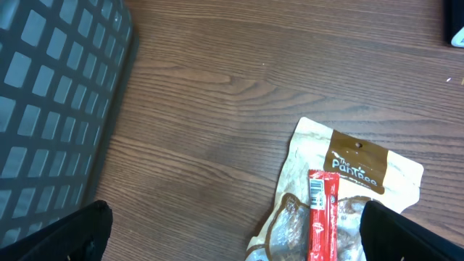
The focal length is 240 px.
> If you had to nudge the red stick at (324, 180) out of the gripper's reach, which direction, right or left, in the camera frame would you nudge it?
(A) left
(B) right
B
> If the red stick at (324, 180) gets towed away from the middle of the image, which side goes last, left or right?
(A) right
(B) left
B
